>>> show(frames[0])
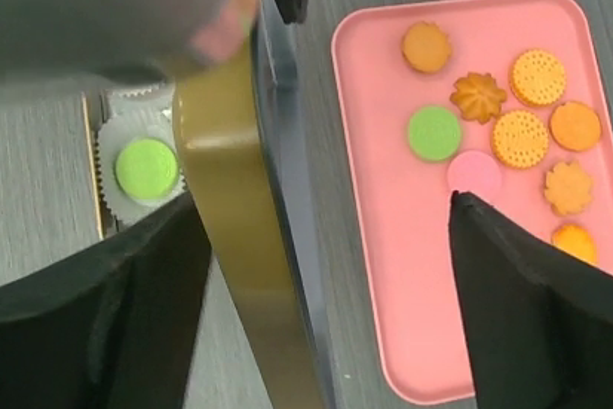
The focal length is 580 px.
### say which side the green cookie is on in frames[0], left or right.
right

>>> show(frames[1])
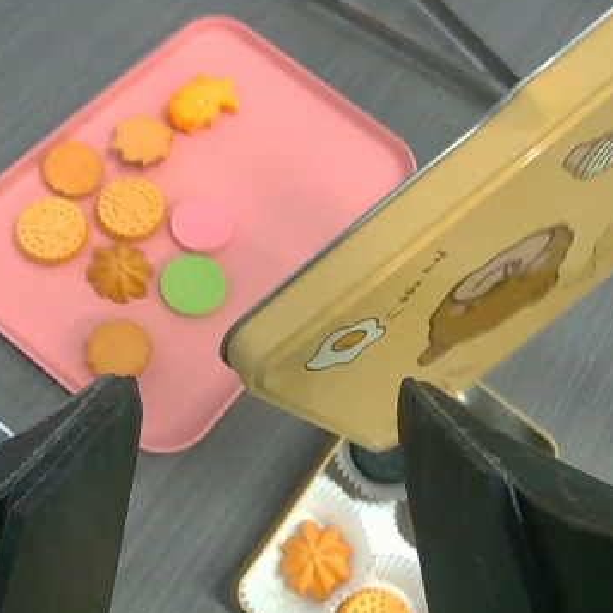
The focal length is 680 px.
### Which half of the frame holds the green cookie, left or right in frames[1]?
left

